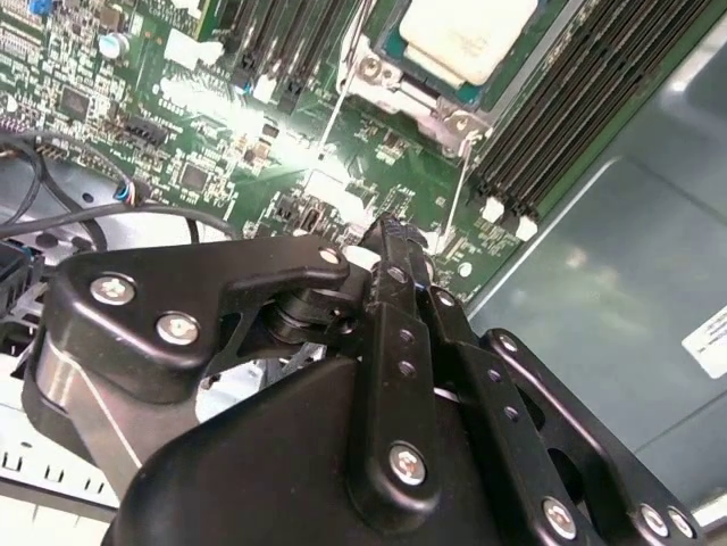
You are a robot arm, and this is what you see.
Please estimate how far the surface at (x=370, y=501) lies from the cpu cover at (x=415, y=96). Use inches. No need to be exact. 7 inches
distance camera the cpu cover at (x=415, y=96)
Use inches. No need to be exact. 8 inches
I'm wondering how far the surface at (x=378, y=345) is from the surface at (x=584, y=429). Use inches. No need to be exact. 2 inches
What is the distance between the camera and the surface at (x=370, y=501)? Use inches. No need to be exact. 2 inches
Of the surface at (x=584, y=429) and the surface at (x=82, y=46), which sits deeper in the scene? The surface at (x=82, y=46)
Farther one, the surface at (x=193, y=314) or the surface at (x=648, y=100)? The surface at (x=648, y=100)
the camera and the surface at (x=724, y=76) less than 4.5 inches apart? No
is the surface at (x=378, y=345) closer than 2.5 inches to the camera No
